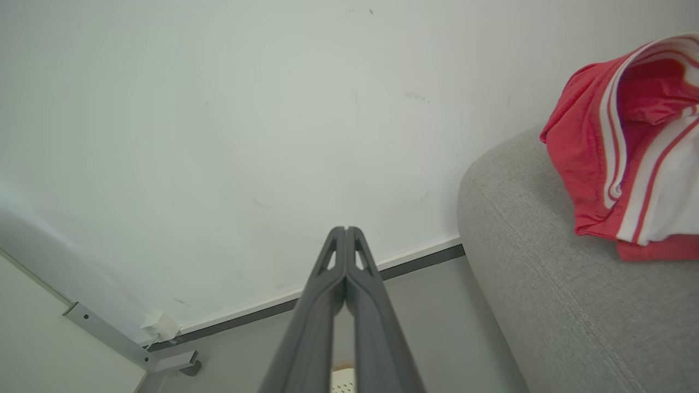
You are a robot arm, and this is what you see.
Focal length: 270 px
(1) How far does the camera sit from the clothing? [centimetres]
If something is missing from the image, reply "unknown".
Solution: 19.5 cm
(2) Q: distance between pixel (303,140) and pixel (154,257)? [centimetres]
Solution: 59.0 cm
